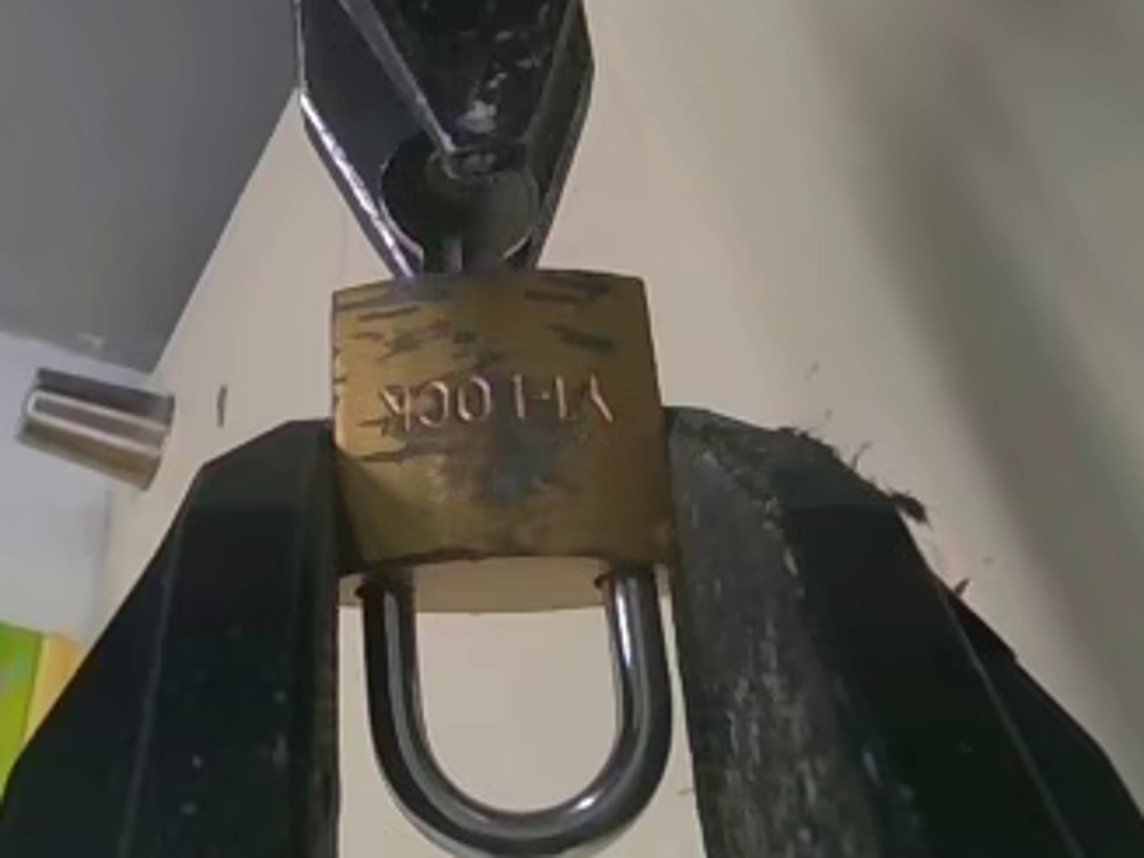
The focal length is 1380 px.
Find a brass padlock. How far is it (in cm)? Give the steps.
Pixel: (498, 411)
Opposite edges: (367, 583), (669, 552)
Size in pixels = sqrt((669 - 367)**2 + (583 - 552)**2) = 304 px
Physical size ~ 2.2 cm
Distance from the camera = focal length * physical size / size in pixels = 1380 * 2.2 / 304 = 10.0 cm
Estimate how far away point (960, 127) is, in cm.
20.3
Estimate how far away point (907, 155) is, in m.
0.213
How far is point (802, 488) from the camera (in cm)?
8.2
